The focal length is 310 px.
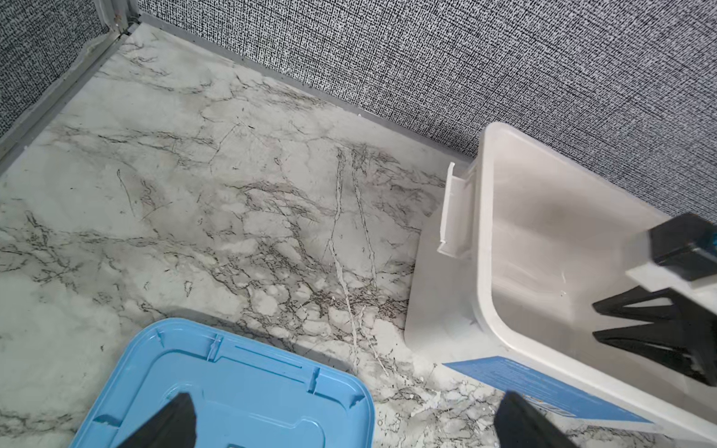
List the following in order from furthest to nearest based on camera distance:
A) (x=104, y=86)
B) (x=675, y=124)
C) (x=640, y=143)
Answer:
(x=640, y=143), (x=675, y=124), (x=104, y=86)

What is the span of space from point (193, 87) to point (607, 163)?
0.733 m

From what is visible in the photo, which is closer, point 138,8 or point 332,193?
point 332,193

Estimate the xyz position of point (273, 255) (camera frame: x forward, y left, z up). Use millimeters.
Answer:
(367, 103, -36)

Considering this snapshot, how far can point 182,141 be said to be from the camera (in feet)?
1.286

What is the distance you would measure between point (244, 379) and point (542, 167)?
15.61 inches

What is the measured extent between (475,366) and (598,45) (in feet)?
1.501

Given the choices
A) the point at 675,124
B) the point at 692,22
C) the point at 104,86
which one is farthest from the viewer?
the point at 675,124

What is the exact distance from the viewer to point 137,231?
1.058 ft

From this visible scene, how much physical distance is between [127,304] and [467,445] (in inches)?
15.42

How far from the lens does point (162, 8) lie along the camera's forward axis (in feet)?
1.600

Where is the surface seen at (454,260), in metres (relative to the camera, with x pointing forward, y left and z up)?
(0.300, -0.092, -0.034)

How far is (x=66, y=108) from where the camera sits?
35.6cm

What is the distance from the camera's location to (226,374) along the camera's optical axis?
28.8cm

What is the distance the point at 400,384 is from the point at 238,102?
1.386 ft

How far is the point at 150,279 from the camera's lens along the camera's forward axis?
30.6 cm

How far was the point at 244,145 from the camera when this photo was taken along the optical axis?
16.66 inches

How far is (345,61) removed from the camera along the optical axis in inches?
20.55

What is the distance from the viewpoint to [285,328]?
13.12 inches

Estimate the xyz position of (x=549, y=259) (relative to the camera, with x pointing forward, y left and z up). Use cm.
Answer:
(48.2, -29.1, -5.2)

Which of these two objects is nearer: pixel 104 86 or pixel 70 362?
pixel 70 362

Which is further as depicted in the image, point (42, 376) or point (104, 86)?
point (104, 86)

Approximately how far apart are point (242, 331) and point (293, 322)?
0.180ft
